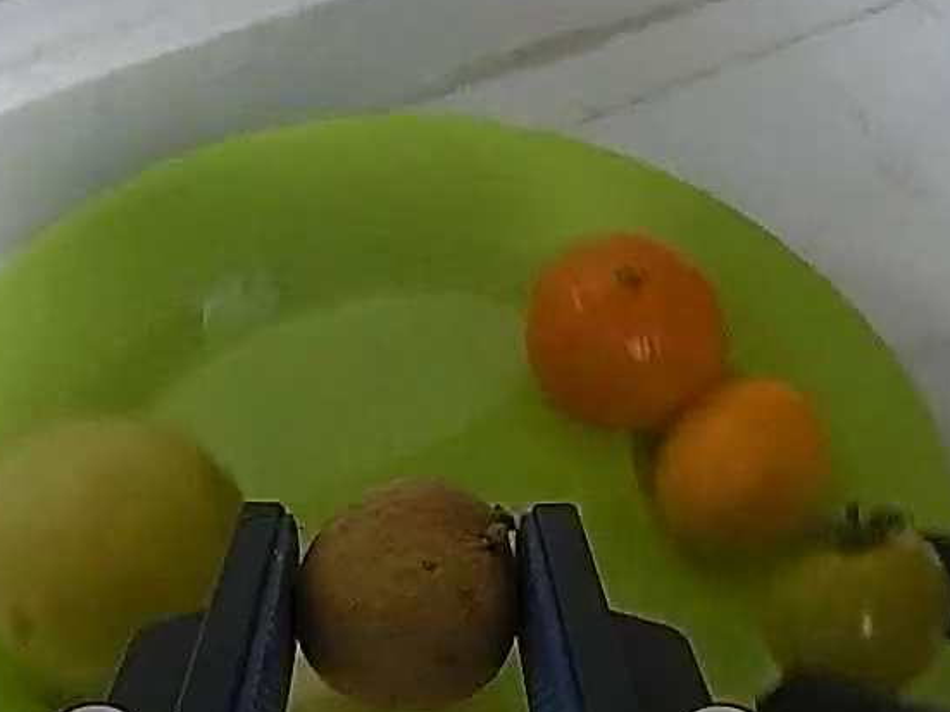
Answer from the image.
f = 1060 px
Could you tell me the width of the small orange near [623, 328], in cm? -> 4.0 cm.
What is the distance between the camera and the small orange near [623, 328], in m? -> 0.203 m.
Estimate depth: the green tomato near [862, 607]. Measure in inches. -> 5.6 in.
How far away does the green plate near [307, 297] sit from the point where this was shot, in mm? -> 239 mm.
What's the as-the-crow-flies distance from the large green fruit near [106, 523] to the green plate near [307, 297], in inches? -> 3.6 in.
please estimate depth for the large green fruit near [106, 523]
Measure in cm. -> 15.6 cm.
